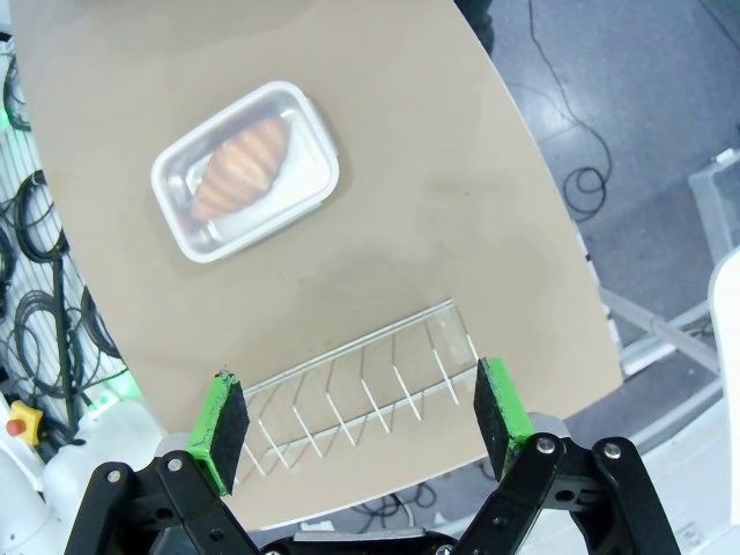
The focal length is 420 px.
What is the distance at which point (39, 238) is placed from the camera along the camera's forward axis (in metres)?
0.73

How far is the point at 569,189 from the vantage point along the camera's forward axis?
4.124ft

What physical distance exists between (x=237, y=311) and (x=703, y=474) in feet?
5.38

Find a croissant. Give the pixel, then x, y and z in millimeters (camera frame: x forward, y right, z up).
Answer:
(236, 168), at (472, -165, 138)

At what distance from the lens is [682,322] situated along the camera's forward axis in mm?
1227

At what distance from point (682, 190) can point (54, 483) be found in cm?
194.0

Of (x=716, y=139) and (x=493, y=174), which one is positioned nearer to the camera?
(x=493, y=174)

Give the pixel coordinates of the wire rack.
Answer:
[360,392]

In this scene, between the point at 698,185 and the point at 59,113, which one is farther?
the point at 698,185

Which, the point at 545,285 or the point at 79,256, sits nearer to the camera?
the point at 545,285

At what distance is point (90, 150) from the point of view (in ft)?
1.66

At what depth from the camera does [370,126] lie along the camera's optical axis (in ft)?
1.48

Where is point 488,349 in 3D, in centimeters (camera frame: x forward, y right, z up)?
(45.2, 12.7, -7.4)

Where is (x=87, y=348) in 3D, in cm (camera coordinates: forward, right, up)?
(71.4, -58.9, -13.4)

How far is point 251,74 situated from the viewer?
0.47 metres

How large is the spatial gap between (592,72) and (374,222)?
1255 mm

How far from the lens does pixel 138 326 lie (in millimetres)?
512

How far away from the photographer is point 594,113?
121.5cm

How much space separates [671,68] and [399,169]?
1459 mm
